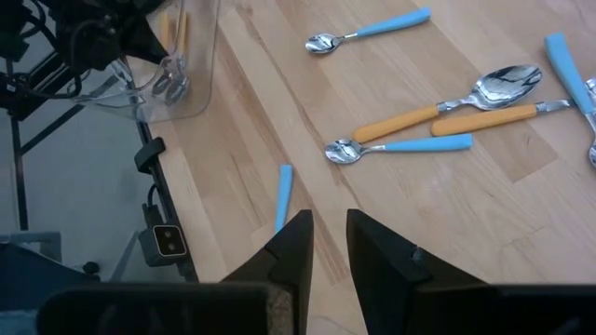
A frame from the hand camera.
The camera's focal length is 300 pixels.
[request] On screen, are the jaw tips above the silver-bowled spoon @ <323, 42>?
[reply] no
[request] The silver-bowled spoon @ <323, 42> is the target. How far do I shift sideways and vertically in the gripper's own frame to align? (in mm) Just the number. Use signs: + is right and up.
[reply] 21, 74
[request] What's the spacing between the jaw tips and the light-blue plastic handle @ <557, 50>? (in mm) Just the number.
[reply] 339
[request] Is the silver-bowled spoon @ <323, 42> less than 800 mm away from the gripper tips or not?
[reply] yes
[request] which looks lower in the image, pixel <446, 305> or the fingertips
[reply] pixel <446, 305>
